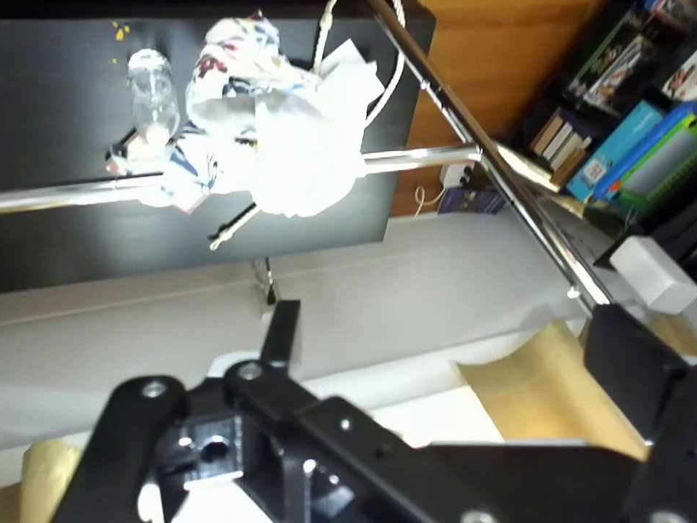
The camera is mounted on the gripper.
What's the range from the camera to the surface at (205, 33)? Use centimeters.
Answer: 81.4 cm.
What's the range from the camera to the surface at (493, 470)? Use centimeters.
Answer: 8.9 cm.
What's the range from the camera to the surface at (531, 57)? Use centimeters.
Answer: 161.2 cm.
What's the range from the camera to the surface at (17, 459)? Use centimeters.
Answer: 108.6 cm.
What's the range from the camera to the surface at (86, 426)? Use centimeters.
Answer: 118.0 cm.
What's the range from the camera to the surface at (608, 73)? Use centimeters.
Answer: 157.5 cm.
